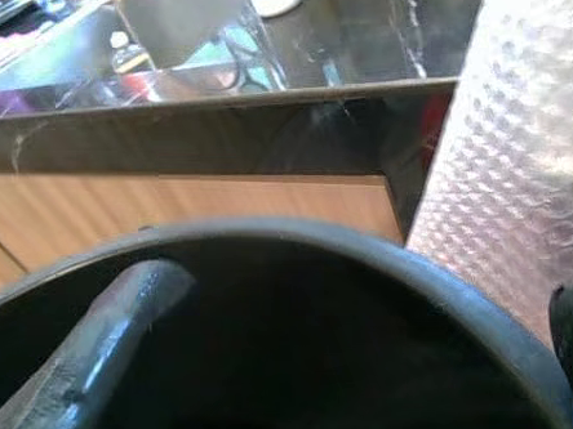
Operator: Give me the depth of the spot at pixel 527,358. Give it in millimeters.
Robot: 101 mm
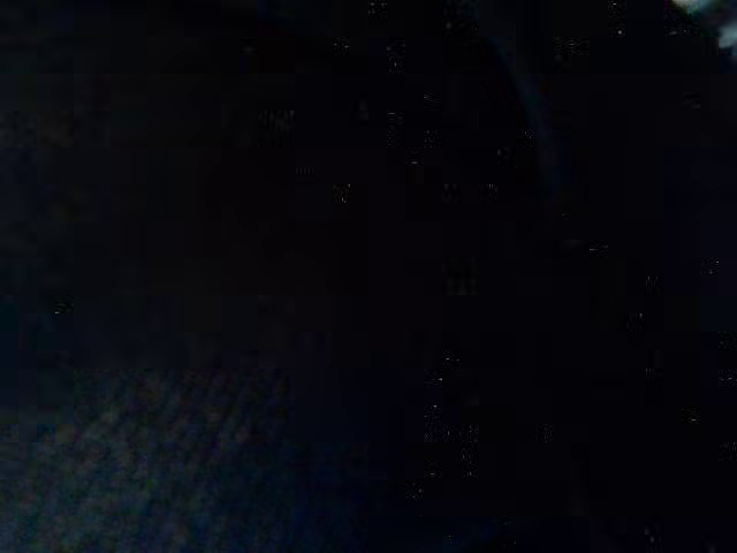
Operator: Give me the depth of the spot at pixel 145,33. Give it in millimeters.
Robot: 80 mm
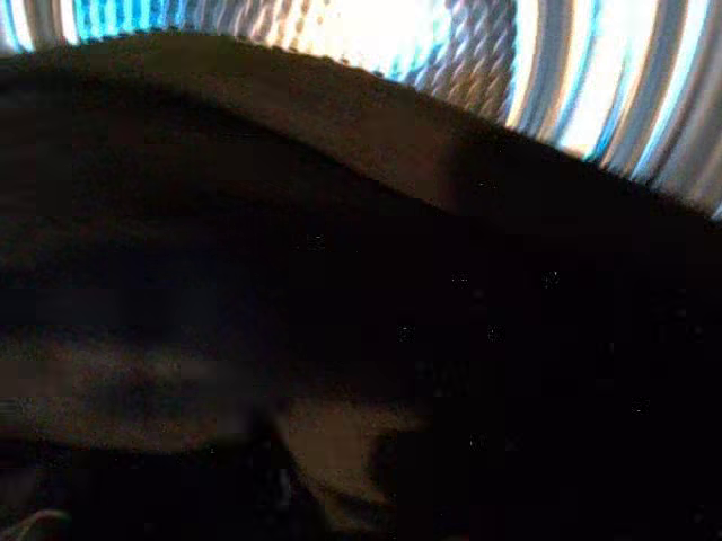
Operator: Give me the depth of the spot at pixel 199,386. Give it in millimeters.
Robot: 88 mm
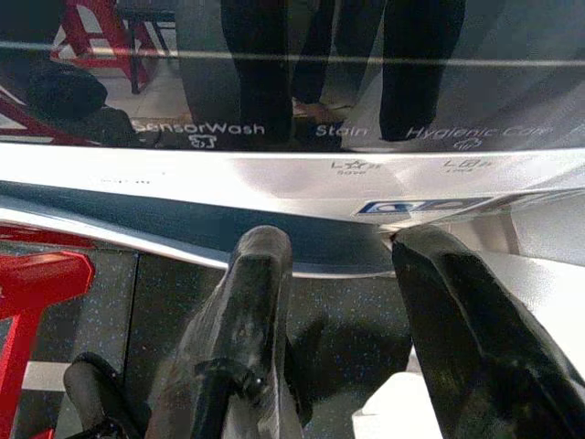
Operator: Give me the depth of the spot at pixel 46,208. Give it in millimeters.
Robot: 146 mm
